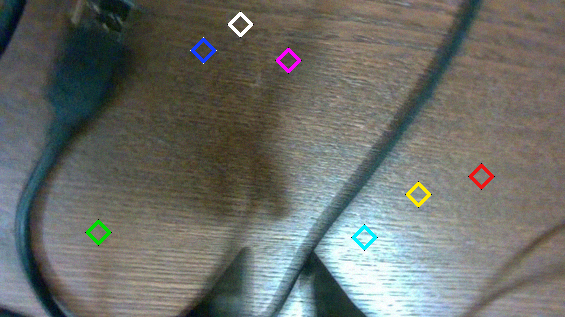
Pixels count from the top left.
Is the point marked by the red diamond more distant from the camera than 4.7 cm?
yes

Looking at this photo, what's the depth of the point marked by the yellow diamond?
roughly 11.5 cm

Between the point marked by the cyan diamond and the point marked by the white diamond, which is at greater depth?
the point marked by the cyan diamond

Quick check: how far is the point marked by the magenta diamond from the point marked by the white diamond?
roughly 2.0 cm

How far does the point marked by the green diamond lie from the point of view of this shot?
roughly 10.6 cm

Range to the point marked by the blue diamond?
roughly 9.6 cm

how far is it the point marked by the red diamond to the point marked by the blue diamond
roughly 11.9 cm

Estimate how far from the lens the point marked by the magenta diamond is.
roughly 9.9 cm

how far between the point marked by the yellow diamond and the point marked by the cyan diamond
roughly 2.8 cm

